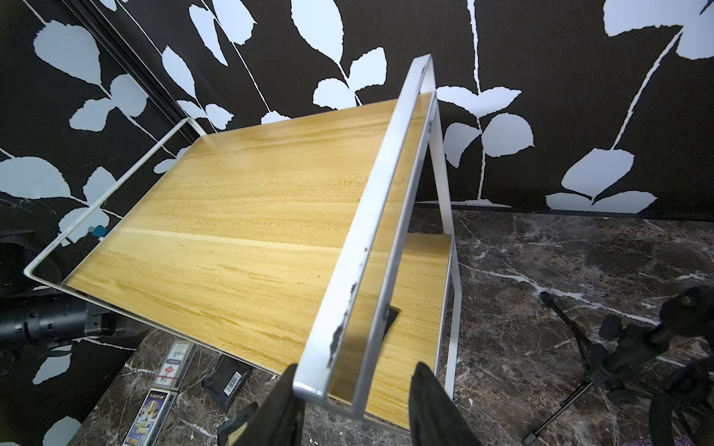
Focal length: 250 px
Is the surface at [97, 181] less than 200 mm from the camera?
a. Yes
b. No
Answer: b
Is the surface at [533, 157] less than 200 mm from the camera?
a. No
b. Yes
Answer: a
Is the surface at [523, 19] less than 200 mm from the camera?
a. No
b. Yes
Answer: a
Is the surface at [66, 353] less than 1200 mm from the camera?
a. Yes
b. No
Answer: a
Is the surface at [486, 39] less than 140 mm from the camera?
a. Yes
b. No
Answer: b
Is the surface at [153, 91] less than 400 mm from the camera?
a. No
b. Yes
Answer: a
